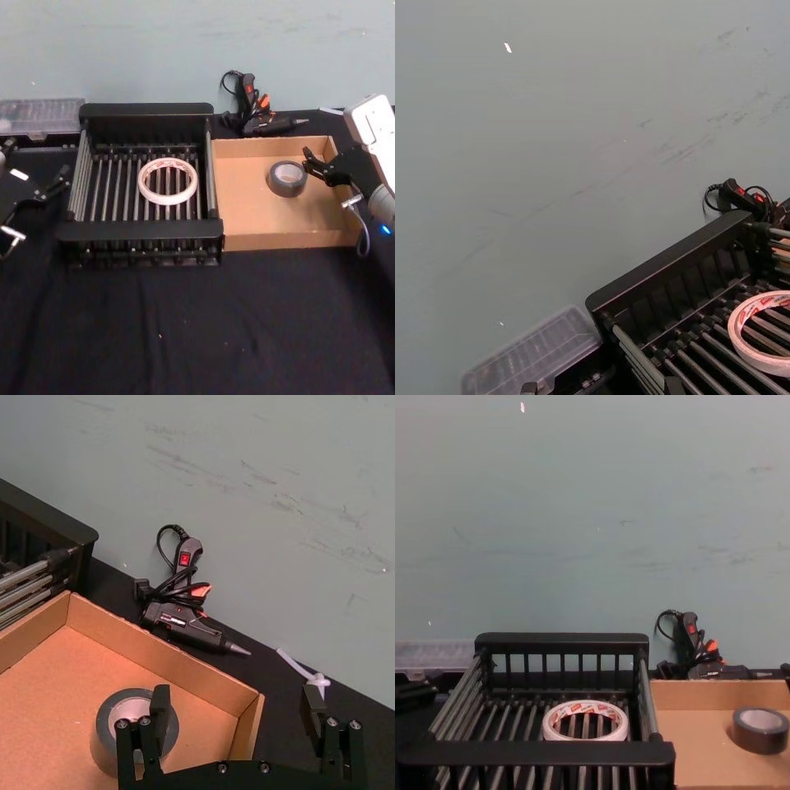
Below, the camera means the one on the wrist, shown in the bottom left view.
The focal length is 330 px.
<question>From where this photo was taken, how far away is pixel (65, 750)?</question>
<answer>23.0 cm</answer>
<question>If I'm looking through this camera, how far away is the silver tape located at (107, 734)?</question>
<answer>22.0 cm</answer>
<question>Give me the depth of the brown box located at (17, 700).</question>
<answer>24.8 cm</answer>
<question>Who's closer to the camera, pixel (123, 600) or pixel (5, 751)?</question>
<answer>Pixel (5, 751)</answer>
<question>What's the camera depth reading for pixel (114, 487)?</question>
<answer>37.7 cm</answer>
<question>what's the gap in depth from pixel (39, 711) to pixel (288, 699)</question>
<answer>8.8 cm</answer>
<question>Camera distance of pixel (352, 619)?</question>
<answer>34.2 cm</answer>
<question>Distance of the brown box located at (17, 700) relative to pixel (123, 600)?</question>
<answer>16.0 cm</answer>
